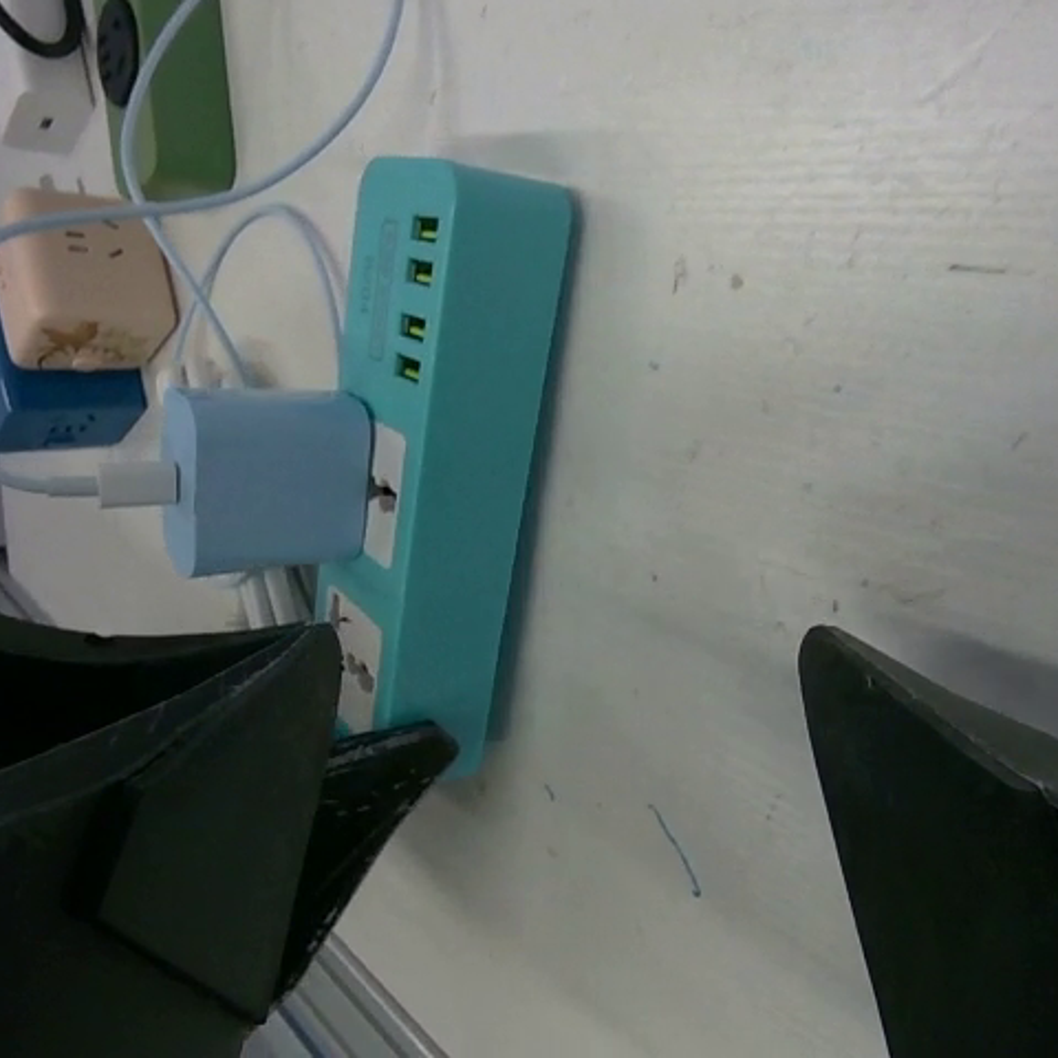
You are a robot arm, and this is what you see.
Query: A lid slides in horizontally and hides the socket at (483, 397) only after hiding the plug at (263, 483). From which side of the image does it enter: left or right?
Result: left
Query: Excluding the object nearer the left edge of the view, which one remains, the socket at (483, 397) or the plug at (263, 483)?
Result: the socket
